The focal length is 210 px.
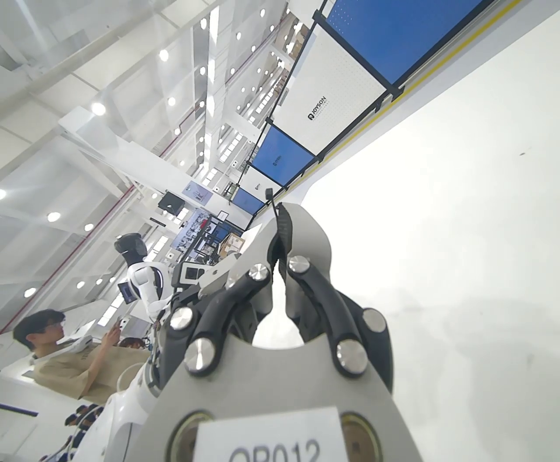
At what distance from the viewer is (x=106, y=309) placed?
4.833 m

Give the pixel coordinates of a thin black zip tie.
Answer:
[272, 202]

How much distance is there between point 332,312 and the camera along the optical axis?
0.067m

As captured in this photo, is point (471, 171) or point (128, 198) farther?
point (128, 198)

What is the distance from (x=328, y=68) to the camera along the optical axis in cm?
211.4

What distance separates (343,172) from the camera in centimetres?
54.9

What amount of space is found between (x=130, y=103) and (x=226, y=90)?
249.2 centimetres

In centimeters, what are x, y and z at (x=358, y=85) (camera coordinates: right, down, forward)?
(81.0, -144.0, 214.3)

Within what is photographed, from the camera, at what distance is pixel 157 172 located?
3.911 meters

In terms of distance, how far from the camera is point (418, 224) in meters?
0.248

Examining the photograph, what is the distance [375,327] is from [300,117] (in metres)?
3.097

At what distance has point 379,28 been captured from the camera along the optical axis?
66.24 inches

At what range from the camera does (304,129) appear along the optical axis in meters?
2.920

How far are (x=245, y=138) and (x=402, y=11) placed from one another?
15.773 feet

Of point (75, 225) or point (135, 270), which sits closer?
point (135, 270)

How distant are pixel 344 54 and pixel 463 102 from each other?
87.51 inches

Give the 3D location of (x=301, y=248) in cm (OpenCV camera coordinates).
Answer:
(0.9, 1.4, 10.1)

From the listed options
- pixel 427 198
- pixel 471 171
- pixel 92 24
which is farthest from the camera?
pixel 92 24
